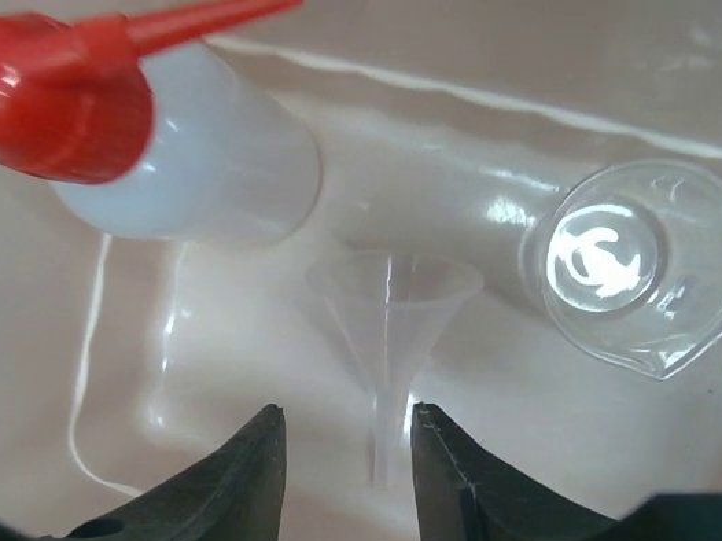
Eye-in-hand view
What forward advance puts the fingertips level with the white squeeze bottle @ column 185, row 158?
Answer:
About 0.05 m
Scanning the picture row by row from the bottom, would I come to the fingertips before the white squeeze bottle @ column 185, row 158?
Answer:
Yes
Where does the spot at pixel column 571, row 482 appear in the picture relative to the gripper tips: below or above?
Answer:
Below
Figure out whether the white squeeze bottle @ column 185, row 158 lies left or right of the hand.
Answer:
Left
